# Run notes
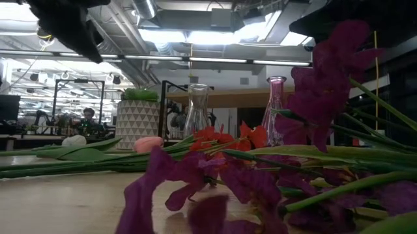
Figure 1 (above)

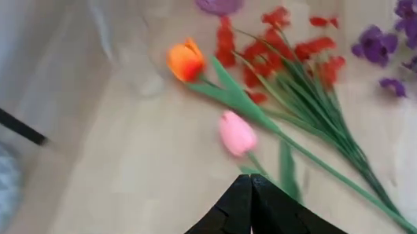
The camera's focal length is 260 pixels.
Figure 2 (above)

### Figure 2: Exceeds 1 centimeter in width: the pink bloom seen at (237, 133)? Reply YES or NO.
YES

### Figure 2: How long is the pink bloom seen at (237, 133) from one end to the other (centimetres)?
4.3

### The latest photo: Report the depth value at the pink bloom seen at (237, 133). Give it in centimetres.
24.4

